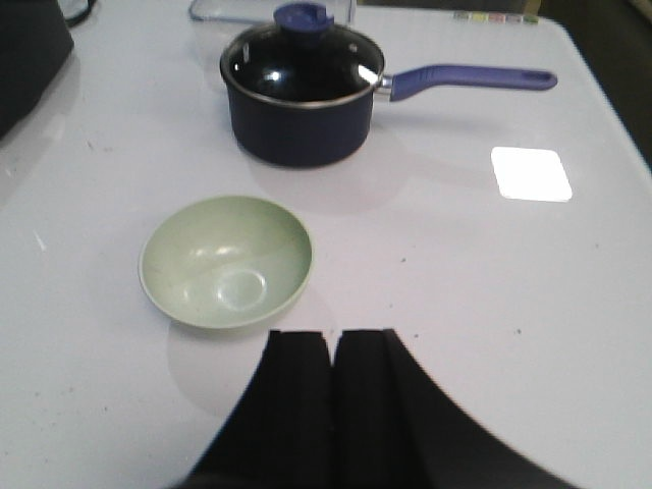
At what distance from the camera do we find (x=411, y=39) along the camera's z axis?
0.754 m

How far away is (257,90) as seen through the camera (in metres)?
0.489

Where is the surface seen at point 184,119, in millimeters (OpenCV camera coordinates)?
(-162, -133, 592)

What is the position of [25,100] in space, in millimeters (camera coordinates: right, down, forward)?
(-330, -147, 563)

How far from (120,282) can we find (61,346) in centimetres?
6.9

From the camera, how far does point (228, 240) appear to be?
47.0cm

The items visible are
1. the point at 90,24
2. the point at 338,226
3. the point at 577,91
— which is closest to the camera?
the point at 338,226

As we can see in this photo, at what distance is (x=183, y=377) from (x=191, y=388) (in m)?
0.011

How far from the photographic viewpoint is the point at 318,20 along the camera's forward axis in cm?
49.4

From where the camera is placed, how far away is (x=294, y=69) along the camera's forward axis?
0.502 m

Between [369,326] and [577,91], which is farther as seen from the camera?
[577,91]

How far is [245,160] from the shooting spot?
552 millimetres

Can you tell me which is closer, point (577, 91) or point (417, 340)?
point (417, 340)

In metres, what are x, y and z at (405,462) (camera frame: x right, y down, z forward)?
(0.013, 0.035, 0.077)

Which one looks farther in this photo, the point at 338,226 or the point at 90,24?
the point at 90,24

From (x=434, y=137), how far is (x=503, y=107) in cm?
11.7

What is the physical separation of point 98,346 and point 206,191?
0.187m

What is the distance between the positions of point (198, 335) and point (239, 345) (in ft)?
0.117

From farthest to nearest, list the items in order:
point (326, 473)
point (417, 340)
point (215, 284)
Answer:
point (215, 284) → point (417, 340) → point (326, 473)

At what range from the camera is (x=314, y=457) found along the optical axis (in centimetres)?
7.4

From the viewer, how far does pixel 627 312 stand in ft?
1.459

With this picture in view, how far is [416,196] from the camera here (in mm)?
528

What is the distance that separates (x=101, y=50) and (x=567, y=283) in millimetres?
639
